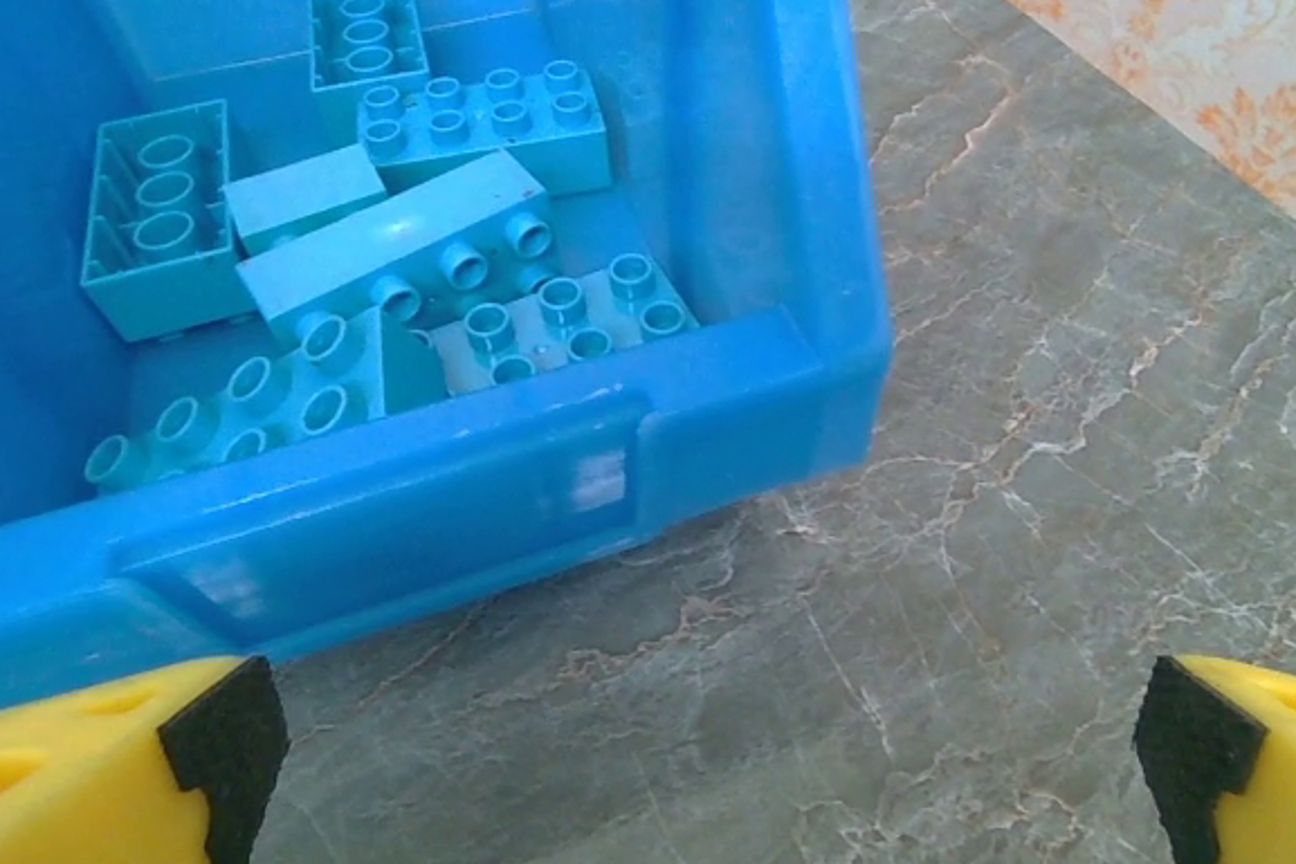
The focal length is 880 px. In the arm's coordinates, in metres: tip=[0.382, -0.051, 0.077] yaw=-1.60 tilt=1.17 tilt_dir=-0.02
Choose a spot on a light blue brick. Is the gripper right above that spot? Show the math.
Light blue brick: pixel (162, 252)
Going straight down, the gripper lands at: (723, 843)
Error right in the image ≈ -0.123 m
Error up in the image ≈ 0.113 m
Image right, in the arm's axes = (cos(yaw), sin(yaw)) = (cos(-1.60), sin(-1.60)) = (-0.029, -1.000)
Image up, in the arm's axes = (-sin(yaw), cos(yaw)) = (1.000, -0.029)
Move = error right · image right + error up · image up = -0.123 · (-0.029, -1.000) + 0.113 · (1.000, -0.029) = (0.117, 0.120) m
Goal = tip + move = (0.382, -0.051) + (0.117, 0.120) = (0.499, 0.069) m
Distance to move = √(0.117² + 0.120²) = 0.168 m
Lined up (within 0.02 m)? 0.168 ≥ 0.02, so no
